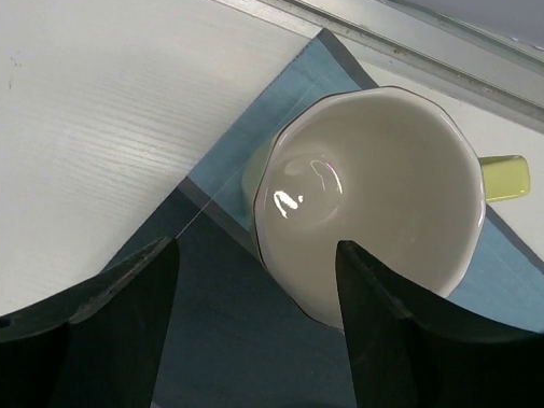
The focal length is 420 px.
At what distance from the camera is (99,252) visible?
0.23 m

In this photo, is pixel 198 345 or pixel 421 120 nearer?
pixel 421 120

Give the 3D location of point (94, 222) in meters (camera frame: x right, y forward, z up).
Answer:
(-0.098, 0.232, -0.010)

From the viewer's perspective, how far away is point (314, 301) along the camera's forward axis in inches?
6.01

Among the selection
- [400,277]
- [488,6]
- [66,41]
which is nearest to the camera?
[400,277]

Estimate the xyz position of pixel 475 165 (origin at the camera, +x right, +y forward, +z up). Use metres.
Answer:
(0.071, 0.146, 0.014)

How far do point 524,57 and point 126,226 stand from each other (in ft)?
0.88

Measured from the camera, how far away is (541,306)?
0.925ft

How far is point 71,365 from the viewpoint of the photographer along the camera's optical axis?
7.4 cm

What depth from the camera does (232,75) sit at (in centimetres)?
23.7

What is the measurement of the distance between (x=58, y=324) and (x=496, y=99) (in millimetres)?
282

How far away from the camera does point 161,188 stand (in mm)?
236

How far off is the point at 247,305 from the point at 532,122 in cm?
22.0

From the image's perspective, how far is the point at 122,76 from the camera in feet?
0.75

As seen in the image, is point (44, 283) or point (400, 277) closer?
point (400, 277)

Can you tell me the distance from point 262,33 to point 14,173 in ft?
0.51

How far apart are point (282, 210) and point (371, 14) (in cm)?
13.1

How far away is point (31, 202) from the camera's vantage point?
0.741 feet

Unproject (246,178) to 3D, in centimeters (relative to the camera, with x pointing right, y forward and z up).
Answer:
(-1.5, 24.0, 1.5)

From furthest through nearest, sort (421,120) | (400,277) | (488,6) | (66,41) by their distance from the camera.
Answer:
(488,6)
(66,41)
(421,120)
(400,277)

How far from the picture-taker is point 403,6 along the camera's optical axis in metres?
0.25

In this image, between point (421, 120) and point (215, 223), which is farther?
point (215, 223)

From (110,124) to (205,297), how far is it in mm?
110
